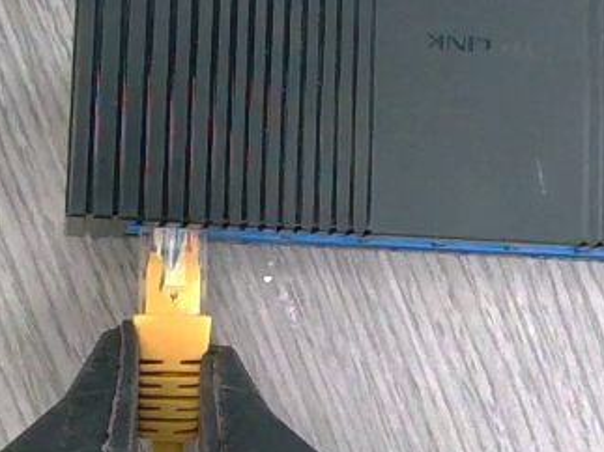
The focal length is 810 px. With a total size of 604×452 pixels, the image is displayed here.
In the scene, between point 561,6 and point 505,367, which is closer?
point 561,6

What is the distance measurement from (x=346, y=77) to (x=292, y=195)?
2.2 cm

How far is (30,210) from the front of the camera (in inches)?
5.87

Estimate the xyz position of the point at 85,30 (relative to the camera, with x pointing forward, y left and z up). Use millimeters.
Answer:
(128, 35, 31)

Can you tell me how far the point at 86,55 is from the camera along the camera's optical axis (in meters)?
0.13

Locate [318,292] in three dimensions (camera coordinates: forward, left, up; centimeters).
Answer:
(16.3, -0.3, -1.3)

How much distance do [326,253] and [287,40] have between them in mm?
46

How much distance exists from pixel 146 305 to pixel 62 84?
4.9 centimetres

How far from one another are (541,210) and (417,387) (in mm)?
45

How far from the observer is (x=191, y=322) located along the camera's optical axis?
133 mm

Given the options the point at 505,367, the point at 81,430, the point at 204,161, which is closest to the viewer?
the point at 81,430

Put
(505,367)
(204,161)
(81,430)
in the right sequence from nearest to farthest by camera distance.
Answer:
(81,430), (204,161), (505,367)

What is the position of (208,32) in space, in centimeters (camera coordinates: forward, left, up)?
(13.3, 1.6, 3.2)

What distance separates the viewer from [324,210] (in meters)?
0.14

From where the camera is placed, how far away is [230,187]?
13.1cm

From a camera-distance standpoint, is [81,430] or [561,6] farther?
[561,6]

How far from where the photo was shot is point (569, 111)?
0.485 ft

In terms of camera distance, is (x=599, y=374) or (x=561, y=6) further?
(x=599, y=374)

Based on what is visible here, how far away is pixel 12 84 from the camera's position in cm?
15.0

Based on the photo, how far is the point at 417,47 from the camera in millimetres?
142

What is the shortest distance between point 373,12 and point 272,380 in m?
0.07

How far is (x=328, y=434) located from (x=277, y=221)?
0.05m

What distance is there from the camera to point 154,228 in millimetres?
136
